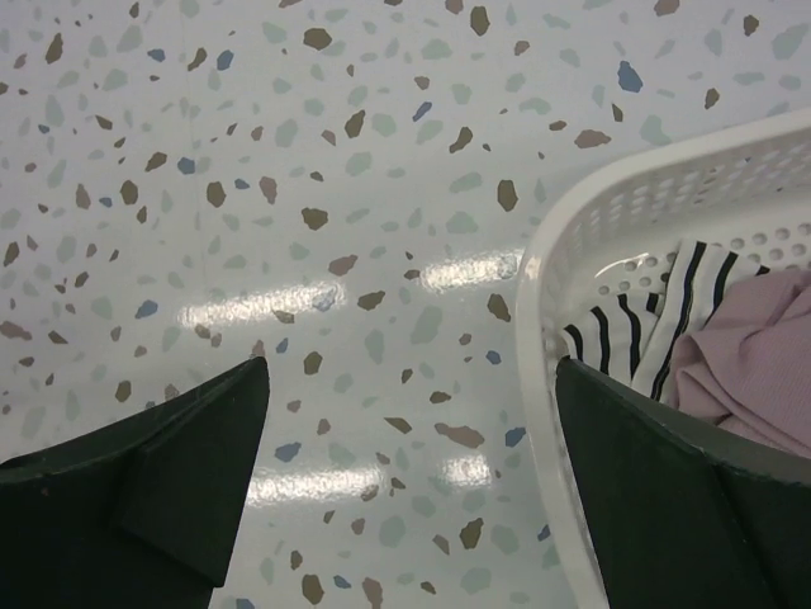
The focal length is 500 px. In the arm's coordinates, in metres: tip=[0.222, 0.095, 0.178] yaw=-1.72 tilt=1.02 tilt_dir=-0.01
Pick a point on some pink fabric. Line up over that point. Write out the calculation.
Pink fabric: pixel (741, 371)
Going straight down, the gripper lands at: (470, 374)
Offset right in the image ≈ 0.135 m
Offset up in the image ≈ 0.001 m
Image right, in the arm's axes = (cos(yaw), sin(yaw)) = (cos(-1.72), sin(-1.72)) = (-0.149, -0.989)
Image up, in the arm's axes = (-sin(yaw), cos(yaw)) = (0.989, -0.149)
Move = offset right * image right + offset up * image up = 0.135 * (-0.149, -0.989) + 0.001 * (0.989, -0.149) = (-0.019, -0.134) m
New position = tip + move = (0.222, 0.095) + (-0.019, -0.134) = (0.203, -0.039) m
Length of the move = sqrt((-0.019)^2 + (-0.134)^2) = 0.135 m
Lined up to begin with (within 0.02 m)? 0.135 >= 0.02, so no
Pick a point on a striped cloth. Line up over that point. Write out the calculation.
Striped cloth: pixel (626, 335)
Going straight down, the gripper lands at: (470, 374)
Offset right in the image ≈ 0.090 m
Offset up in the image ≈ 0.022 m
Image right, in the arm's axes = (cos(yaw), sin(yaw)) = (cos(-1.72), sin(-1.72)) = (-0.149, -0.989)
Image up, in the arm's axes = (-sin(yaw), cos(yaw)) = (0.989, -0.149)
Move = offset right * image right + offset up * image up = 0.090 * (-0.149, -0.989) + 0.022 * (0.989, -0.149) = (0.008, -0.092) m
New position = tip + move = (0.222, 0.095) + (0.008, -0.092) = (0.230, 0.003) m
Length of the move = sqrt(0.008^2 + (-0.092)^2) = 0.092 m
Lined up to begin with (within 0.02 m)? 0.092 >= 0.02, so no
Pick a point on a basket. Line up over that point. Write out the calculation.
Basket: pixel (730, 189)
Going straight down, the gripper lands at: (470, 374)
Offset right in the image ≈ 0.140 m
Offset up in the image ≈ 0.094 m
Image right, in the arm's axes = (cos(yaw), sin(yaw)) = (cos(-1.72), sin(-1.72)) = (-0.149, -0.989)
Image up, in the arm's axes = (-sin(yaw), cos(yaw)) = (0.989, -0.149)
Move = offset right * image right + offset up * image up = 0.140 * (-0.149, -0.989) + 0.094 * (0.989, -0.149) = (0.072, -0.152) m
New position = tip + move = (0.222, 0.095) + (0.072, -0.152) = (0.294, -0.057) m
Length of the move = sqrt(0.072^2 + (-0.152)^2) = 0.168 m
Lined up to begin with (within 0.02 m)? 0.168 >= 0.02, so no
